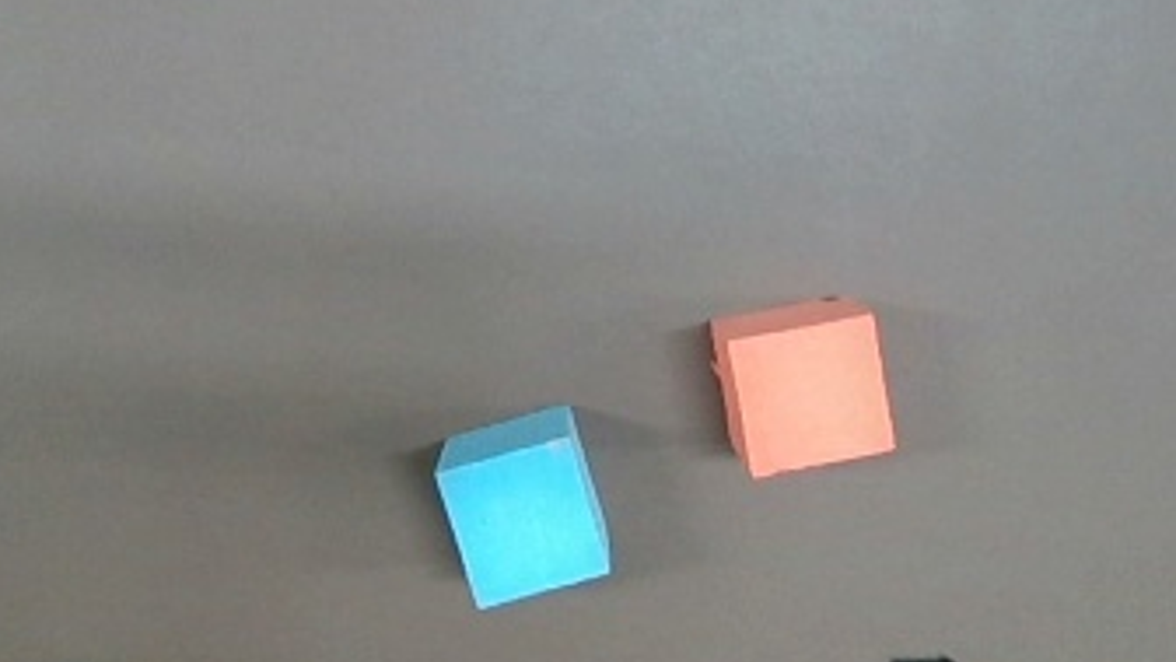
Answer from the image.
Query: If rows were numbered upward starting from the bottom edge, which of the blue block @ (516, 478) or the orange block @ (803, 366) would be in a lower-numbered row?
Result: The blue block.
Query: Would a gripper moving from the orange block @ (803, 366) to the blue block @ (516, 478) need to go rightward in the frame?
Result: No.
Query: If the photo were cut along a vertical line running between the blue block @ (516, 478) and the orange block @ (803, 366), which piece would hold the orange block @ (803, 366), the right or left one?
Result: Right.
